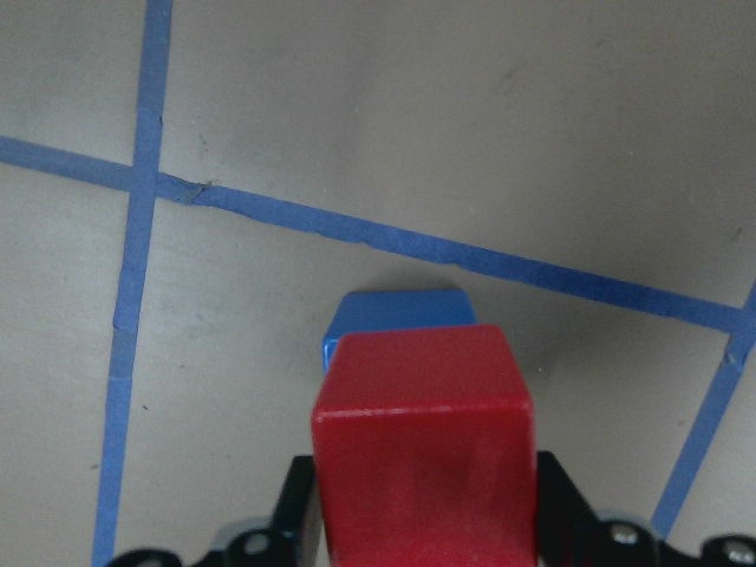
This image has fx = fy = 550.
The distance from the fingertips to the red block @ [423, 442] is 4.8 cm.
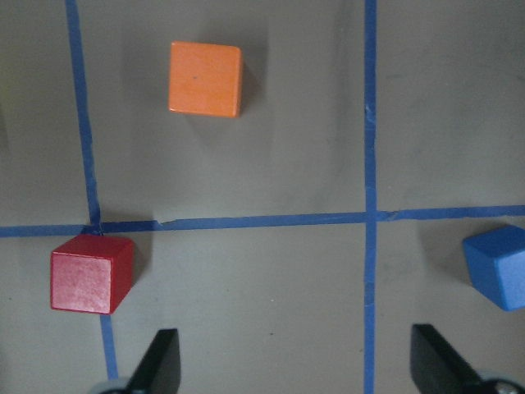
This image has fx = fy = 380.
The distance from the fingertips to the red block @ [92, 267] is 19.8 cm.
